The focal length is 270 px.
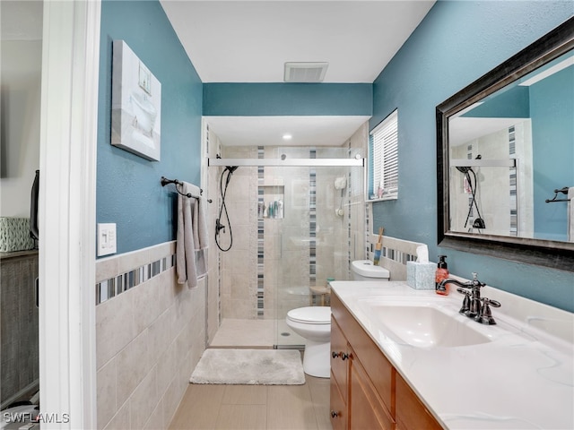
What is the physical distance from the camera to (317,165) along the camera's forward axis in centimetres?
261

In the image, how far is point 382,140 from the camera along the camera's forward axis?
7.81 ft

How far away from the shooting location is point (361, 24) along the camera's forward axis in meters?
1.73

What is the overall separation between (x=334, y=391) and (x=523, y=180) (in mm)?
1379

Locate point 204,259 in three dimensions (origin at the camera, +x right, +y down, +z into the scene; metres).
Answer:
(-0.62, 0.33, 2.02)

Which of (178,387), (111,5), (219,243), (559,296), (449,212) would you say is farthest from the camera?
(219,243)

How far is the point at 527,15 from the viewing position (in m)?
0.96

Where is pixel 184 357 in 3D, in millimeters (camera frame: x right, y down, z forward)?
(-740, 1031, 1951)

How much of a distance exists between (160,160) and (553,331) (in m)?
1.84

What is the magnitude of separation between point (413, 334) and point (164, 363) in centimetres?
138

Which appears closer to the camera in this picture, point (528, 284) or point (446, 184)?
point (528, 284)

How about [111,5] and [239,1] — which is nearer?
[111,5]

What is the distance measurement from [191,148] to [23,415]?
178 centimetres

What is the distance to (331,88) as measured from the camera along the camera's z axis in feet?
8.21

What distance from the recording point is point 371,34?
1.83 metres

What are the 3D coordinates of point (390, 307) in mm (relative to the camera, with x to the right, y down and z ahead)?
(464, 415, 1211)

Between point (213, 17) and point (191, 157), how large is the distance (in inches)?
38.2

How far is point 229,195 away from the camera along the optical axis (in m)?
3.38

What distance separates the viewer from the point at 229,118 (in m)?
2.56

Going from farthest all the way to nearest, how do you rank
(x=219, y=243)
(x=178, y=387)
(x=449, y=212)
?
(x=219, y=243)
(x=178, y=387)
(x=449, y=212)

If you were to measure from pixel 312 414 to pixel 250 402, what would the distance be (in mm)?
430

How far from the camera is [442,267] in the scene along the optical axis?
136 centimetres

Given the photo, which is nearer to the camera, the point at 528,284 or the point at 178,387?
the point at 528,284
